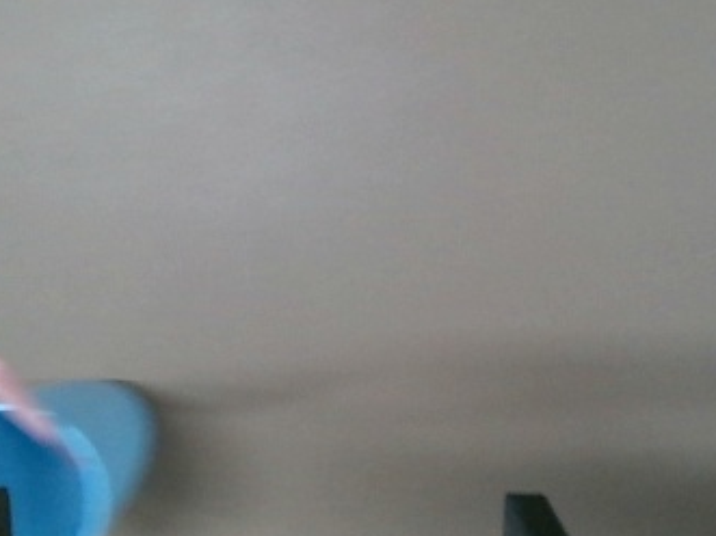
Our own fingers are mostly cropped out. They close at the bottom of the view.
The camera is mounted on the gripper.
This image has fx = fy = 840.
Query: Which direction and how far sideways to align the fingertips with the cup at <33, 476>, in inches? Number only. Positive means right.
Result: -4.9
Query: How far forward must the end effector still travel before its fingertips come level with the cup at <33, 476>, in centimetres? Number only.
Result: 22.3
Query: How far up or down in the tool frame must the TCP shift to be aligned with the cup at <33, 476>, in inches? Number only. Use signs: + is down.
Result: 3.7
